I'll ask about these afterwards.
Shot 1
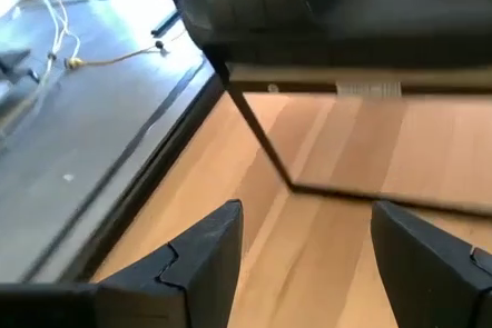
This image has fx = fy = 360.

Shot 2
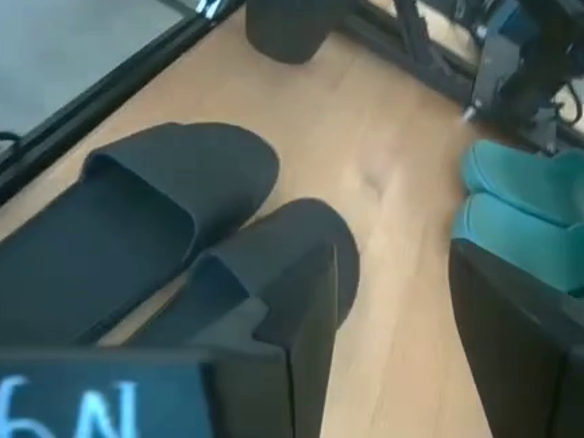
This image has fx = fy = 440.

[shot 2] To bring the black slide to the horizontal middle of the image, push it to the right.
